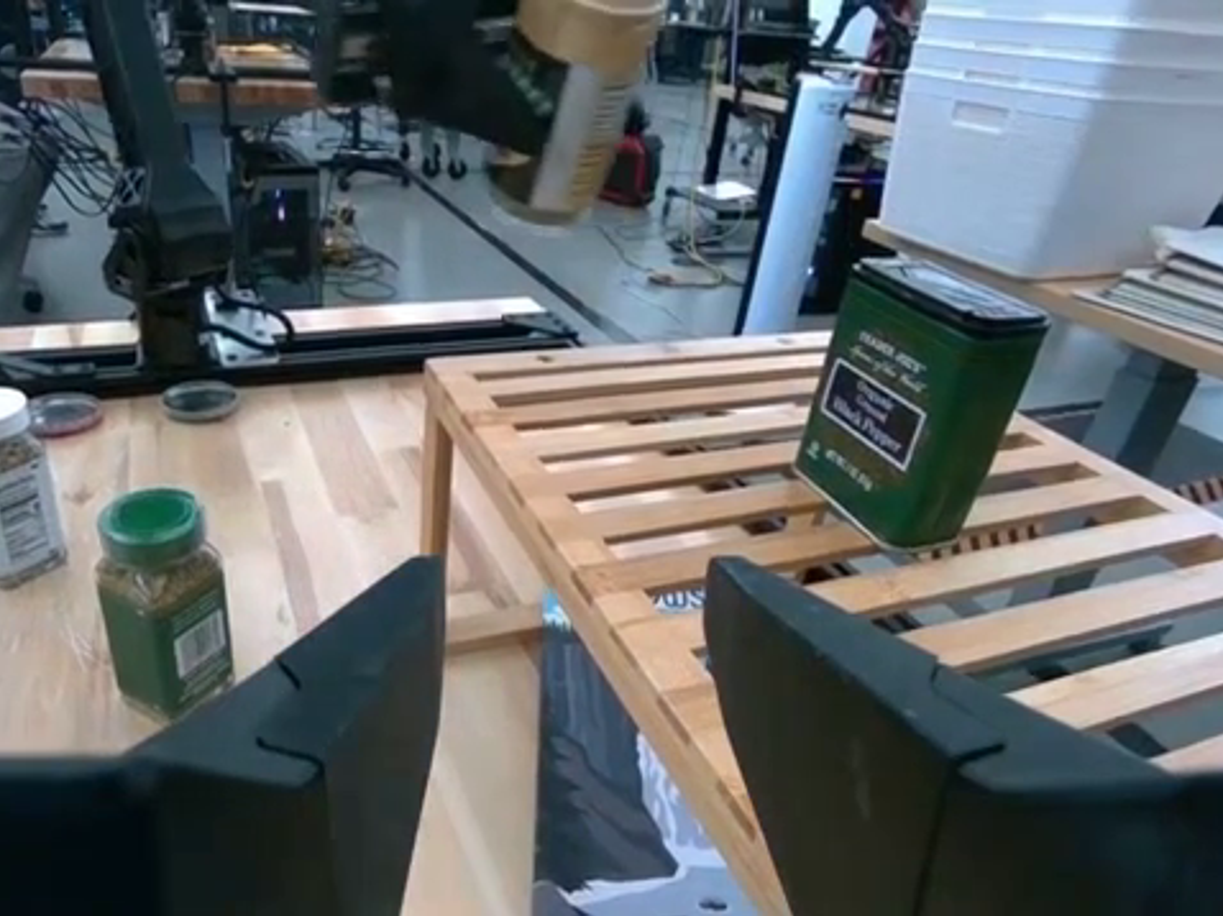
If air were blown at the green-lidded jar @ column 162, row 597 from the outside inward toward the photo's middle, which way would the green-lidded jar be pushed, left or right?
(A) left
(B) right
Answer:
(B) right
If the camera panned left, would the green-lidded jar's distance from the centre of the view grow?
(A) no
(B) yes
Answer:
(A) no
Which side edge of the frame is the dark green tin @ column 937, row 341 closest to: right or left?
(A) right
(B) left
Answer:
(A) right
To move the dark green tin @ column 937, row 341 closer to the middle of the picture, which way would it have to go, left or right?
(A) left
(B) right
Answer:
(A) left
